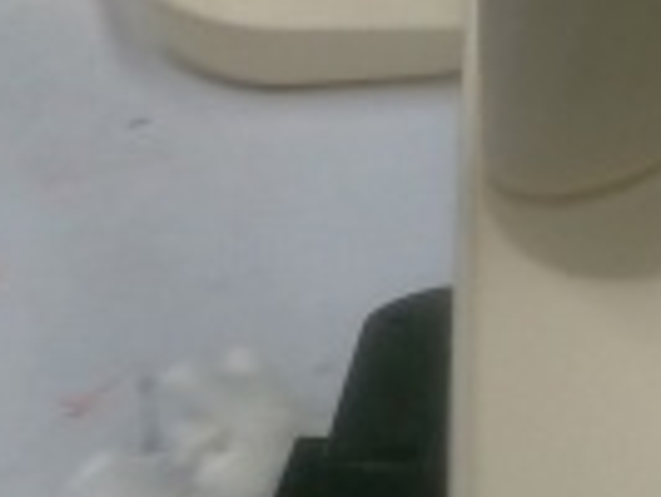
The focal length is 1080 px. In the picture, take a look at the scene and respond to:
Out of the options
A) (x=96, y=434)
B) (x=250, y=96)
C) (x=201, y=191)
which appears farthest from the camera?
(x=250, y=96)

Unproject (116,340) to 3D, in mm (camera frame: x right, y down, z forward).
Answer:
(-41, 19, 222)

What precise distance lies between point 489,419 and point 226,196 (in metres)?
0.18

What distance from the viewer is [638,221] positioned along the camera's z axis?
0.299ft

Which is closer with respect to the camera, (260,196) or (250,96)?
(260,196)

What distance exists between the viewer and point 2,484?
0.19 meters

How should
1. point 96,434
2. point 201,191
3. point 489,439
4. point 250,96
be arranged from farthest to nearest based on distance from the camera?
point 250,96
point 201,191
point 96,434
point 489,439

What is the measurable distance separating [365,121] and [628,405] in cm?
21.1

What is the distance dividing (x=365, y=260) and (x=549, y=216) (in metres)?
0.15

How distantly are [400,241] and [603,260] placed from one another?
0.16 metres

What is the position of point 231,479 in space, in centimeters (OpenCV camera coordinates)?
(-1.7, 4.1, 19.4)

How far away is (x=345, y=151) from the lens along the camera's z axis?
277 mm

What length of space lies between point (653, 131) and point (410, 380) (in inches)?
1.15

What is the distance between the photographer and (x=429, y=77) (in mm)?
304

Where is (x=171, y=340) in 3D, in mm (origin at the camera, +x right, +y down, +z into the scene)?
(-31, 19, 223)

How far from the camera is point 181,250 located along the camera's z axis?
0.24 metres

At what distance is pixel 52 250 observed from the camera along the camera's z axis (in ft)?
0.79

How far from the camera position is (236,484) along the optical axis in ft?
0.63

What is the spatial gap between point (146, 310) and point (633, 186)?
0.15m

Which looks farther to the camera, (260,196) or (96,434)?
(260,196)

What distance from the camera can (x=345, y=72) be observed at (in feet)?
0.97

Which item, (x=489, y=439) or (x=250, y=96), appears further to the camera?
(x=250, y=96)

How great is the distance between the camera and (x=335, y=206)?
0.854ft
